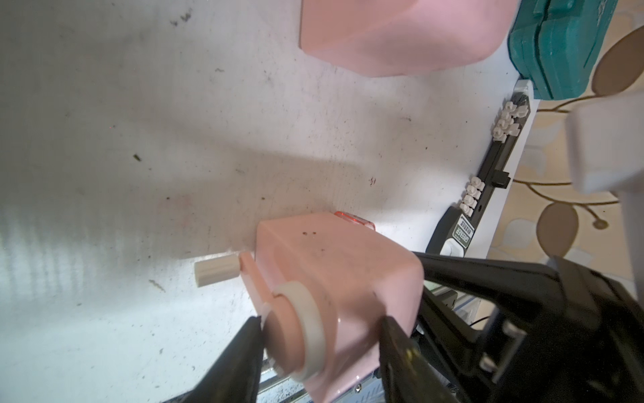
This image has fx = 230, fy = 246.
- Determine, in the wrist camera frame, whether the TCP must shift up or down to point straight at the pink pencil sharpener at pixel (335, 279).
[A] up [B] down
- A
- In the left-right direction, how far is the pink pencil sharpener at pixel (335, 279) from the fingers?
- 0.5 centimetres right
